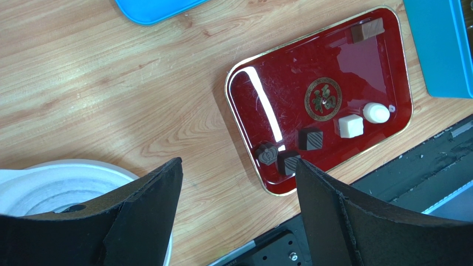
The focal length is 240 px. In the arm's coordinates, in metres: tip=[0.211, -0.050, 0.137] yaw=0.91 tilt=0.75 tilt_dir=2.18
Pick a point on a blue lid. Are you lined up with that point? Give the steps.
Blue lid: at (145, 11)
Spot straight below the gripper: (208, 133)
Error right in the picture: about -0.062 m
Error up in the picture: about 0.123 m
Picture right, in the arm's axes = (cos(yaw), sin(yaw)) = (cos(0.91), sin(0.91)) = (0.614, 0.790)
Picture up, in the arm's axes = (-sin(yaw), cos(yaw)) = (-0.790, 0.614)
Move = error right * picture right + error up * picture up = -0.062 * (0.614, 0.790) + 0.123 * (-0.790, 0.614) = (-0.135, 0.027) m
Target = tip + move = (0.211, -0.050) + (-0.135, 0.027) = (0.076, -0.023) m
Distance to move = sqrt((-0.135)^2 + 0.027^2) = 0.138 m
Lined up (within 0.02 m)? 0.138 >= 0.02, so no
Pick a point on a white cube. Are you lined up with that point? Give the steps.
White cube: at (350, 123)
Spot straight below the gripper: (208, 133)
Error right in the picture: about 0.179 m
Error up in the picture: about 0.010 m
Picture right, in the arm's axes = (cos(yaw), sin(yaw)) = (cos(0.91), sin(0.91)) = (0.614, 0.790)
Picture up, in the arm's axes = (-sin(yaw), cos(yaw)) = (-0.790, 0.614)
Move = error right * picture right + error up * picture up = 0.179 * (0.614, 0.790) + 0.010 * (-0.790, 0.614) = (0.102, 0.148) m
Target = tip + move = (0.211, -0.050) + (0.102, 0.148) = (0.313, 0.098) m
Distance to move = sqrt(0.102^2 + 0.148^2) = 0.180 m
Lined up (within 0.02 m)? 0.180 >= 0.02, so no
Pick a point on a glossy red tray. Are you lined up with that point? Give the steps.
Glossy red tray: at (320, 60)
Spot straight below the gripper: (208, 133)
Error right in the picture: about 0.139 m
Error up in the picture: about 0.087 m
Picture right, in the arm's axes = (cos(yaw), sin(yaw)) = (cos(0.91), sin(0.91)) = (0.614, 0.790)
Picture up, in the arm's axes = (-sin(yaw), cos(yaw)) = (-0.790, 0.614)
Move = error right * picture right + error up * picture up = 0.139 * (0.614, 0.790) + 0.087 * (-0.790, 0.614) = (0.017, 0.163) m
Target = tip + move = (0.211, -0.050) + (0.017, 0.163) = (0.228, 0.113) m
Distance to move = sqrt(0.017^2 + 0.163^2) = 0.164 m
Lined up (within 0.02 m)? 0.164 >= 0.02, so no
